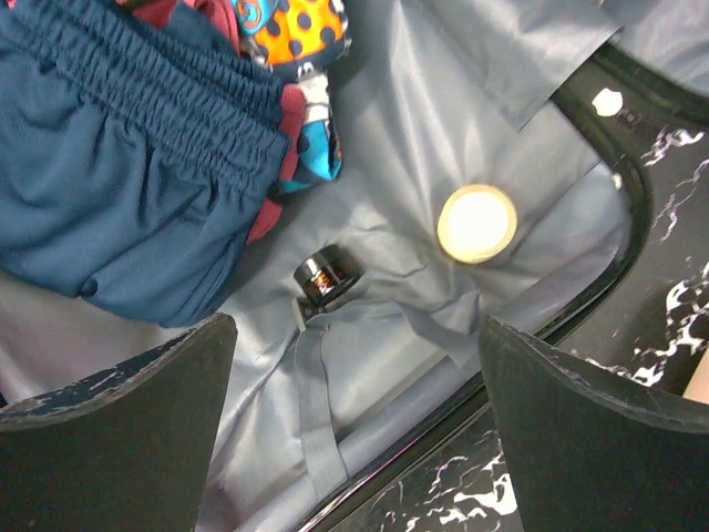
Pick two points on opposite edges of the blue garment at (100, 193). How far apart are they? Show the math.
True size ≈ 18.2 cm
Opposite edges: (64, 293), (160, 33)
Size in the image = √((160 - 64)² + (293 - 33)²) = 277 px
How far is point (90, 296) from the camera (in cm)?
28.9
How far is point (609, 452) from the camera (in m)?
0.071
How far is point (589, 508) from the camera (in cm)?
7.8
